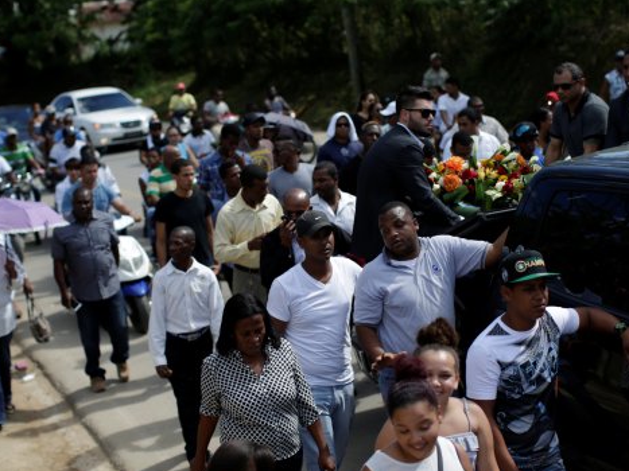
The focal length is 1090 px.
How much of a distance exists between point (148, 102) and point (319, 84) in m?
9.26

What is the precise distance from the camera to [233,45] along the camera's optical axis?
32.4 metres

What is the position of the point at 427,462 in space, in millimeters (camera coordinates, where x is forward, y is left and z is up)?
(4076, -423, -849)

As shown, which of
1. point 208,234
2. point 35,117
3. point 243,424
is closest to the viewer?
point 243,424

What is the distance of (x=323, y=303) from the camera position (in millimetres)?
6155

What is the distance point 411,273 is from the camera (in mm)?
5816

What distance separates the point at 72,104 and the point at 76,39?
13.7m

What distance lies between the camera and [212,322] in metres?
7.56

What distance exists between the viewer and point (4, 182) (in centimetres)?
1524

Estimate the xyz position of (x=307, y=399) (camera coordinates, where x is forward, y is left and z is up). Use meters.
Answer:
(5.66, 0.04, -0.85)

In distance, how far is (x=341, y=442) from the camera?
6340 mm

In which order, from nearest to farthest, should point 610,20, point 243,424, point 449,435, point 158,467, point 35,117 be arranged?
point 449,435 < point 243,424 < point 158,467 < point 610,20 < point 35,117

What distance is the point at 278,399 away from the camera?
18.0 ft

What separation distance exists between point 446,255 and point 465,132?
5.40m

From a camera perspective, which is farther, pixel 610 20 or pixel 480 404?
pixel 610 20

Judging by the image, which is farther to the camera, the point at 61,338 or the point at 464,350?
the point at 61,338

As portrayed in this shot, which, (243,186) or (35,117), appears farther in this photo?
(35,117)

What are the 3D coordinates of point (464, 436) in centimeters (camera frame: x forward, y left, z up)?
(438, -60, -81)

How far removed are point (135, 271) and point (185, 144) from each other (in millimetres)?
3991

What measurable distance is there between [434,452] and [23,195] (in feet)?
46.3

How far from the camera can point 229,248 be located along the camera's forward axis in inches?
328

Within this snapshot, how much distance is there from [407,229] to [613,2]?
15.6 metres

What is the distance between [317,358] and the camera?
6.12 metres
